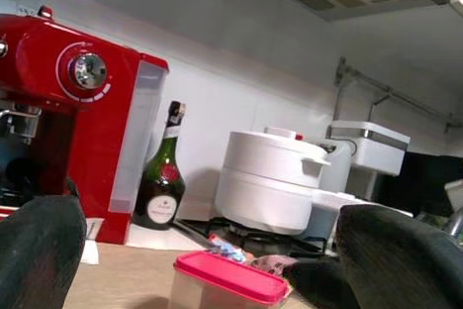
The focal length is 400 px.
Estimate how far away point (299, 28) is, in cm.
98.8
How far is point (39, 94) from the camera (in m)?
0.475
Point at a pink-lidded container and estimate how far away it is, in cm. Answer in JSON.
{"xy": [226, 303], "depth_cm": 31.9}
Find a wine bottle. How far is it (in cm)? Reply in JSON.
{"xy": [161, 187], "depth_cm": 72.3}
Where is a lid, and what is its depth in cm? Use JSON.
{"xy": [247, 281], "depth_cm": 32.7}
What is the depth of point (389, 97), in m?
1.246
